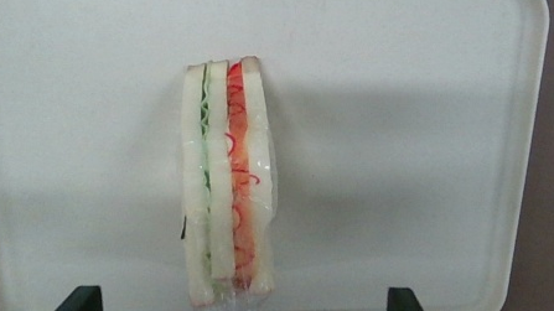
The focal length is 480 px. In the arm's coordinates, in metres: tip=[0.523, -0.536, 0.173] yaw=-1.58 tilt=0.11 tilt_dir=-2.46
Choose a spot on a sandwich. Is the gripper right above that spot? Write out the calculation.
Sandwich: at (231, 188)
Spot straight below the gripper: (248, 190)
Gap right in the picture: about -0.009 m
Gap up in the picture: about 0.000 m
Picture right, in the arm's axes = (cos(yaw), sin(yaw)) = (cos(-1.58), sin(-1.58)) = (-0.009, -1.000)
Picture up, in the arm's axes = (-sin(yaw), cos(yaw)) = (1.000, -0.009)
Move = gap right * picture right + gap up * picture up = -0.009 * (-0.009, -1.000) + 0.000 * (1.000, -0.009) = (0.000, 0.009) m
New position = tip + move = (0.523, -0.536) + (0.000, 0.009) = (0.523, -0.527) m
Distance to move = sqrt(0.000^2 + 0.009^2) = 0.009 m
Lined up (within 0.02 m)? 0.009 < 0.02, so yes
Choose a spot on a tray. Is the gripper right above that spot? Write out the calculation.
Tray: at (405, 145)
Spot straight below the gripper: (248, 190)
Gap right in the picture: about 0.110 m
Gap up in the picture: about 0.003 m
Picture right, in the arm's axes = (cos(yaw), sin(yaw)) = (cos(-1.58), sin(-1.58)) = (-0.009, -1.000)
Picture up, in the arm's axes = (-sin(yaw), cos(yaw)) = (1.000, -0.009)
Move = gap right * picture right + gap up * picture up = 0.110 * (-0.009, -1.000) + 0.003 * (1.000, -0.009) = (0.002, -0.110) m
New position = tip + move = (0.523, -0.536) + (0.002, -0.110) = (0.525, -0.646) m
Distance to move = sqrt(0.002^2 + (-0.110)^2) = 0.110 m
Lined up (within 0.02 m)? 0.110 >= 0.02, so no
